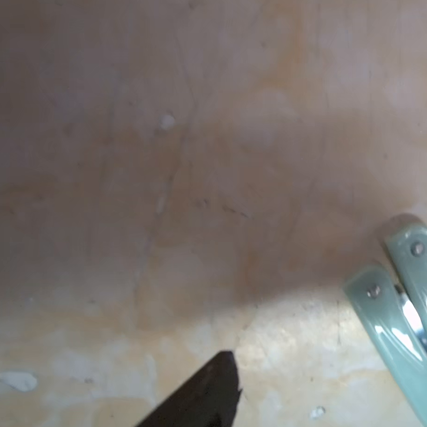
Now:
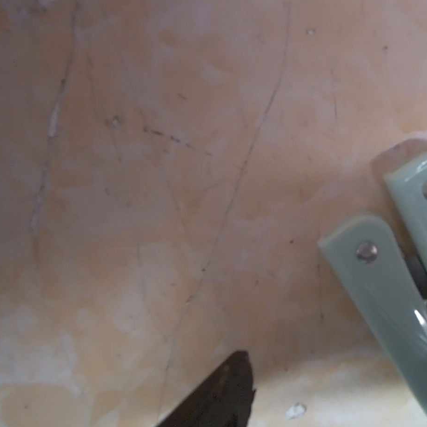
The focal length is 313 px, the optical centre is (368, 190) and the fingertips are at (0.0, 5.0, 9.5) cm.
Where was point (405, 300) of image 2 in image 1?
[399, 325]
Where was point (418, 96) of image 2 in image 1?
[406, 186]
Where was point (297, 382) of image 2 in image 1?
[319, 389]
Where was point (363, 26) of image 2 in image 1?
[371, 143]
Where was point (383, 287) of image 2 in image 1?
[384, 316]
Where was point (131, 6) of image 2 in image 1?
[222, 130]
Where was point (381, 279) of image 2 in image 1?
[382, 310]
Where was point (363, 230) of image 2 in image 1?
[370, 276]
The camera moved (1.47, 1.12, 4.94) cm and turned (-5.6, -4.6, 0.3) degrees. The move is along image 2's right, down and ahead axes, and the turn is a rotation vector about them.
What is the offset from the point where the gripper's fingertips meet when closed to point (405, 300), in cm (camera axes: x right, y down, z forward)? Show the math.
Same point in image 1: (399, 325)
Lens distortion: small
Corrected for the turn = (399, 325) rotated by (5.6, 4.6, -0.3) degrees = (424, 291)
Shift in x = 424 − 405 = 19 px
Pixels from centre = 424 − 368 = 56 px
Depth = (focal length × move right − pixels from centre × move ahead) ÷ shift = (313 × 1.47 − 56 × 4.94) ÷ 19 = (460.11 − 276.64) ÷ 19 = 183.47 ÷ 19 = 9.7 cm
Right of the camera ≈ 1.1 cm
Down from the camera ≈ 3.2 cm
Offset = (right, down, depth) − fingertips = (1.1, 3.2, 9.7) − (0.0, 5.0, 9.5) = (1.1, -1.8, 0.2) cm
Would closing now pinch that exact spot? maybe
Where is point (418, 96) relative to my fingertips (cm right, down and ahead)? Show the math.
Same point in image 1: (406, 186)
Lens distortion: small, but non-square pixels can throw off triangulation
Estimated depth ≈ 9.9 cm
Right of the camera ≈ 1.6 cm
Down from the camera ≈ -2.8 cm
Offset = (right, down, depth) − fingertips = (1.6, -2.8, 9.9) − (0.0, 5.0, 9.5) = (1.6, -7.8, 0.4) cm
Would closing now pinch that exact spot? no
